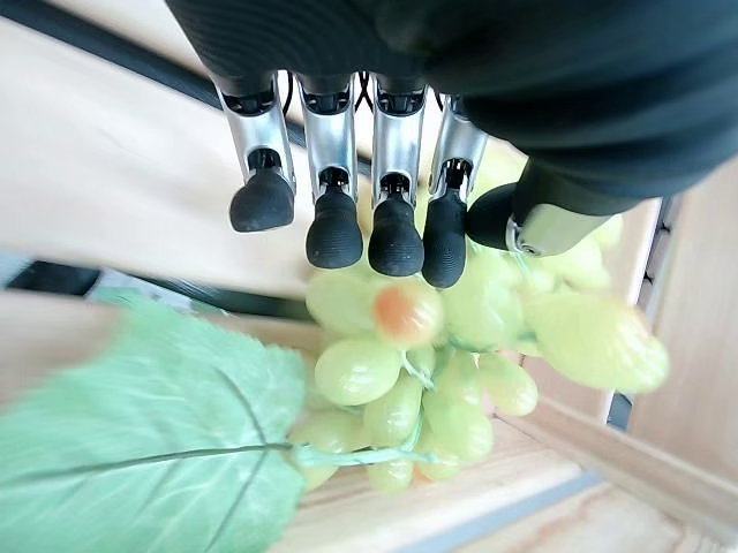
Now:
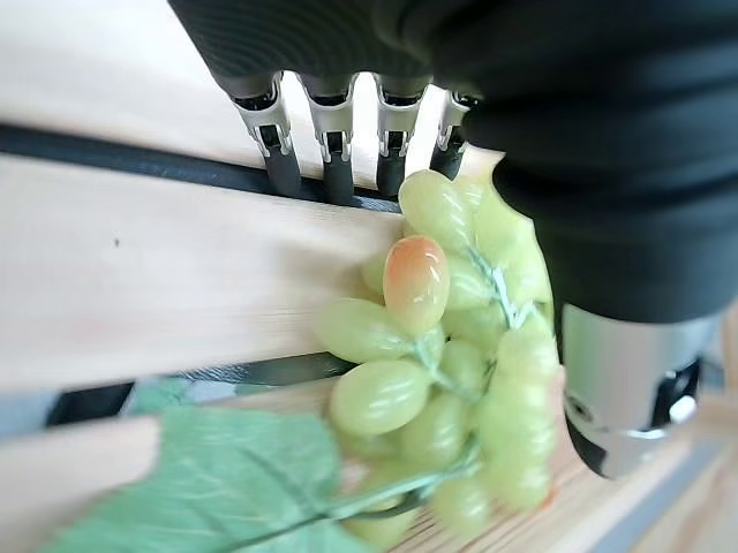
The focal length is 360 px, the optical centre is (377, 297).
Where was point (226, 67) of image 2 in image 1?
on the gripper
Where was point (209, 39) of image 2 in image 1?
on the gripper
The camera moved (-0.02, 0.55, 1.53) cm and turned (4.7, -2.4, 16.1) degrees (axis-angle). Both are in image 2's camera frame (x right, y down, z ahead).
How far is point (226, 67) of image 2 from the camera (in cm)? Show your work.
In image 1: it moves with the camera, so can't triangulate
Estimated depth ≈ 8.0 cm
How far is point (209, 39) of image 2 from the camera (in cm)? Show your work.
In image 1: it moves with the camera, so can't triangulate
Estimated depth ≈ 7.0 cm
